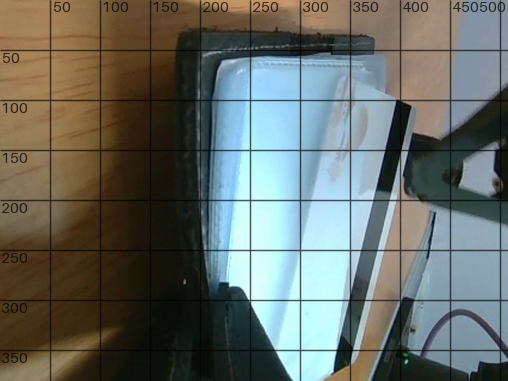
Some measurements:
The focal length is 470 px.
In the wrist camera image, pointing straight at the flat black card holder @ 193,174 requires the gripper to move up.
